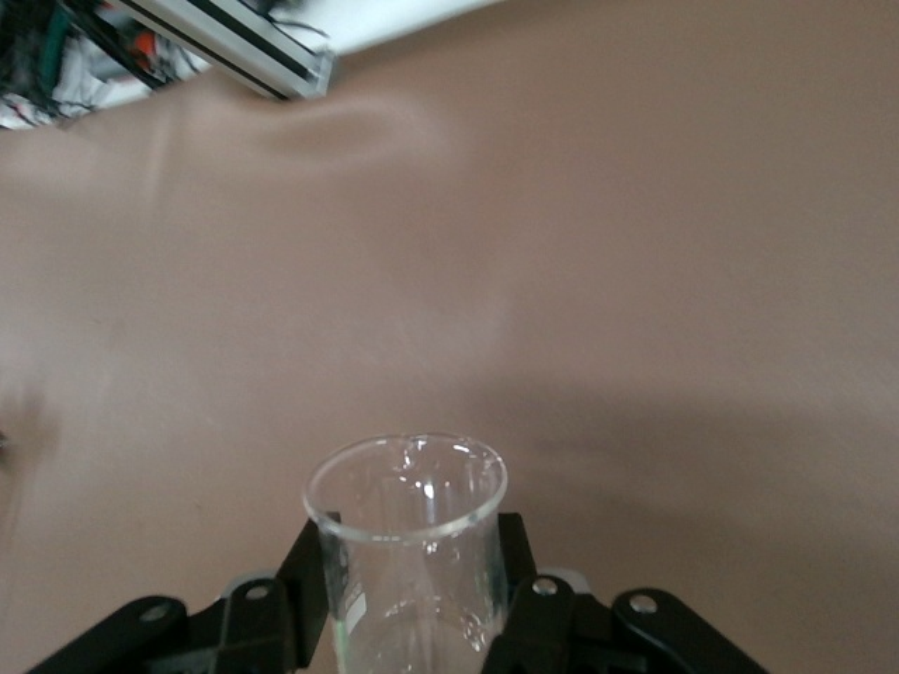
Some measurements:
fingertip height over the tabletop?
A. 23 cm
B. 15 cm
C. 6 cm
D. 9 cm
B
